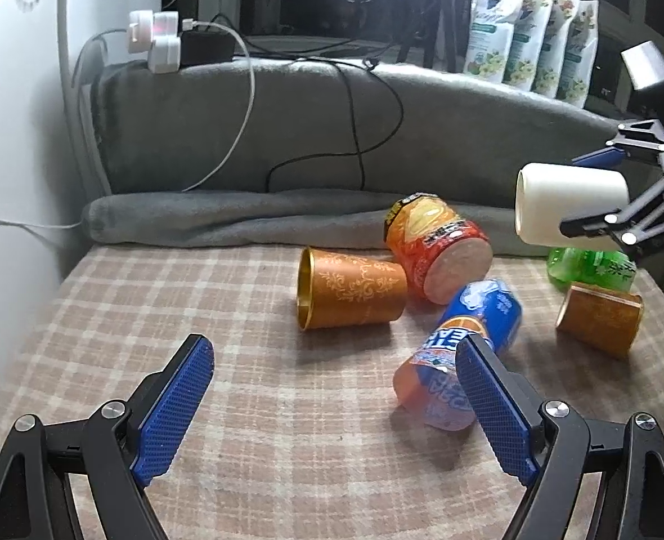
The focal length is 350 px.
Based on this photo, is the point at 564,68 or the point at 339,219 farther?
the point at 564,68

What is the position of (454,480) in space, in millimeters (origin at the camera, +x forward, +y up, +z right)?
(198, -147, 84)

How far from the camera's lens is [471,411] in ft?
0.655

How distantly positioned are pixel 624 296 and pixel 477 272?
0.547 ft

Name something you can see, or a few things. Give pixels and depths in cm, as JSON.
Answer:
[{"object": "green bottle", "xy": [591, 267], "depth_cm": 32.9}, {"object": "grey blanket", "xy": [284, 140], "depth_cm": 36.6}, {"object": "blue bottle", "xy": [489, 312], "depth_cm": 24.3}, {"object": "red-and-orange container", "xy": [434, 247], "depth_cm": 29.3}, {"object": "orange patterned cup", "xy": [349, 289], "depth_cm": 26.9}, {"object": "checked cloth", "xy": [250, 433], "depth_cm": 22.0}]

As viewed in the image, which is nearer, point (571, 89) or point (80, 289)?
point (80, 289)

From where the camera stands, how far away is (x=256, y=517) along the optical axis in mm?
172

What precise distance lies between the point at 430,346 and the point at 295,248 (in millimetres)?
209

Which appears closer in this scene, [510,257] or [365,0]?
[510,257]

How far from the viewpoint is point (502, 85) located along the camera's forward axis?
346 millimetres

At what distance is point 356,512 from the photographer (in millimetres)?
180

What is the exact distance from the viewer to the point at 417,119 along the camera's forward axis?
351 mm

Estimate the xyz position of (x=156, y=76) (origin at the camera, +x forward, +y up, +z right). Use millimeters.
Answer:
(308, 211, -197)

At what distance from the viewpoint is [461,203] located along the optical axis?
0.412 meters

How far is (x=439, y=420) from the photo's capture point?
0.734ft

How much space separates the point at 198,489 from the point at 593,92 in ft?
5.327

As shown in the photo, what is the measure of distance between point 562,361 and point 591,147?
0.302m

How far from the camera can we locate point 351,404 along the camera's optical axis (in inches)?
9.74
